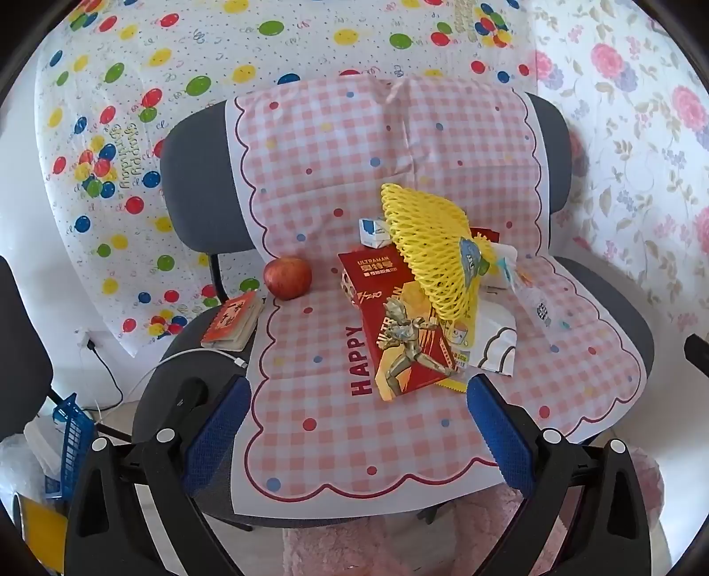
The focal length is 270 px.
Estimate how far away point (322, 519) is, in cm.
19.3
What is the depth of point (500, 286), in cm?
41.7
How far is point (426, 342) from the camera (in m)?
0.282
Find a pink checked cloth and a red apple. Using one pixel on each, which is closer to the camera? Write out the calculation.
Pink checked cloth: pixel (313, 150), depth ~ 36.7 cm
Red apple: pixel (286, 277), depth ~ 42.7 cm
Compare the depths: 36.7 < 42.7
Closer: pink checked cloth
